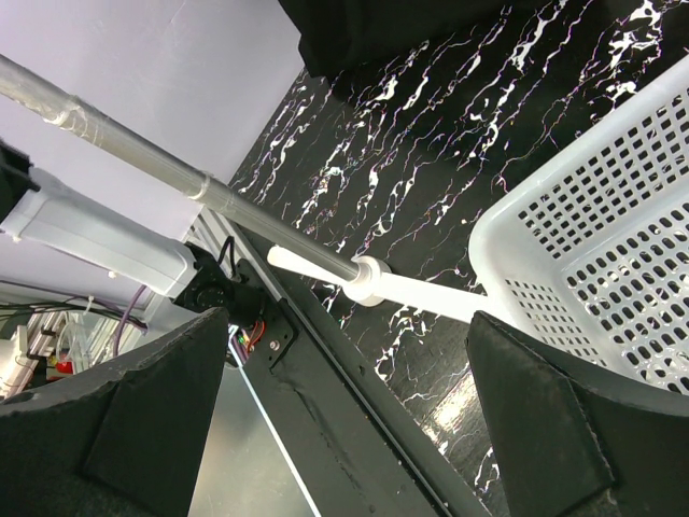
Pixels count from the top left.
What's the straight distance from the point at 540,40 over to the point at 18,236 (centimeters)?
58.1cm
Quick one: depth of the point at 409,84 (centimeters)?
58.8cm
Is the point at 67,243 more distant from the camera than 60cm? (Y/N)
N
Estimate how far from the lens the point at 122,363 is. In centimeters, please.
9.5cm
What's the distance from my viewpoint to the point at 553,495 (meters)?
0.086m
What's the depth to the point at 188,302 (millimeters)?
535mm
